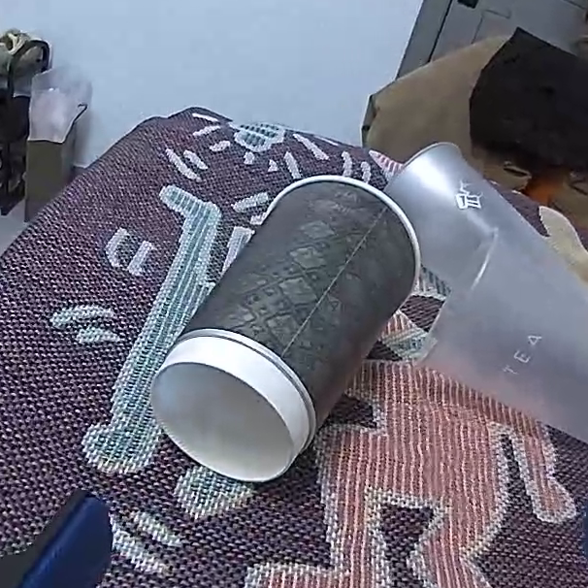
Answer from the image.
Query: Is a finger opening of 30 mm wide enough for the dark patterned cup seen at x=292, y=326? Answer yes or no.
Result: No.
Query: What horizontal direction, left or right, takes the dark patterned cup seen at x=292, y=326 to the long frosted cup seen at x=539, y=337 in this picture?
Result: right
